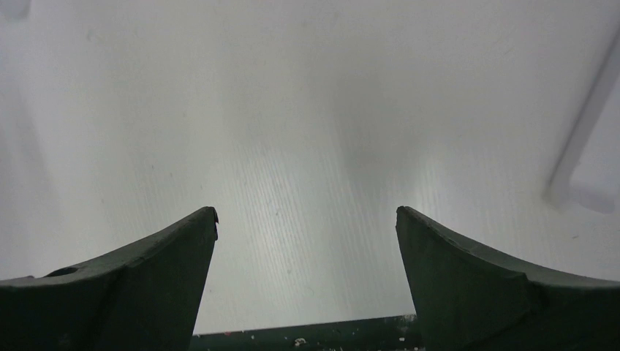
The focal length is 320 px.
Looking at pixel (434, 265) and pixel (153, 104), what sits nearer the lens is pixel (434, 265).
The distance from the camera to pixel (176, 131) is 288 millimeters.
The distance between the lens and pixel (398, 90) is 244 millimeters.
In this image, the depth of pixel (330, 186) is roughly 265 millimeters.
In this image, the depth of pixel (217, 64) is roughly 271 millimeters.
The distance between the lens and pixel (215, 264) is 299 millimeters.
